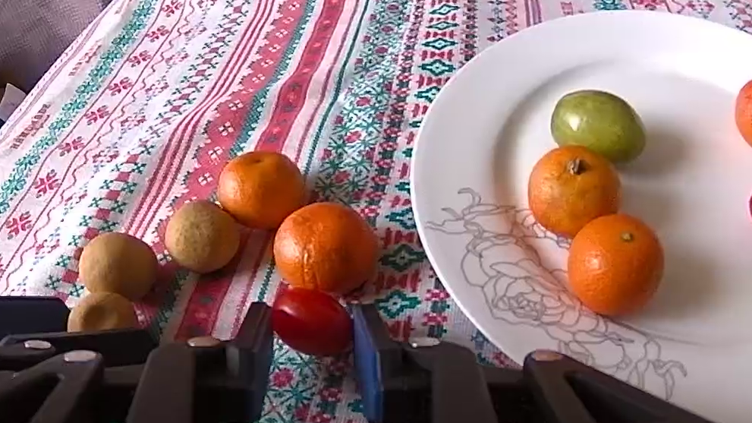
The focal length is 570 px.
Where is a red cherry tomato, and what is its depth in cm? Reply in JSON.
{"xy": [312, 321], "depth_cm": 16.3}
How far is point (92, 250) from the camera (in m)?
0.199
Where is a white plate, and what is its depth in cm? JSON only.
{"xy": [500, 69], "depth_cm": 23.4}
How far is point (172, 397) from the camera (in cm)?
7.7
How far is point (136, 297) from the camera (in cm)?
20.0
